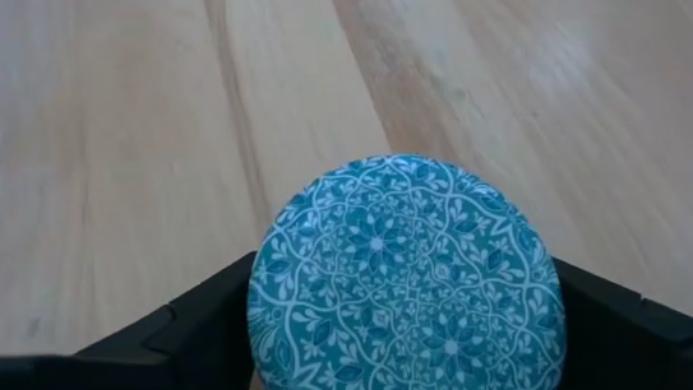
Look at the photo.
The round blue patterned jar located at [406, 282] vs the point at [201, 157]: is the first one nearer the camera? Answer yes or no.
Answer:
Yes
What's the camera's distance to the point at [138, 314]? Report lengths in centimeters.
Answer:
11.6 cm, roughly.
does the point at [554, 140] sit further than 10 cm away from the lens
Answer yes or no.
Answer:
Yes
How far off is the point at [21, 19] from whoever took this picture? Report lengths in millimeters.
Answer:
The camera is 156 mm from the point at [21, 19].
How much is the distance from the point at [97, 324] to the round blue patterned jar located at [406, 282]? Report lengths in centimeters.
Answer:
Around 9.1 cm, point to point.
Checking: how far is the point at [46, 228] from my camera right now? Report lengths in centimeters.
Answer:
Looks like 12.4 cm.
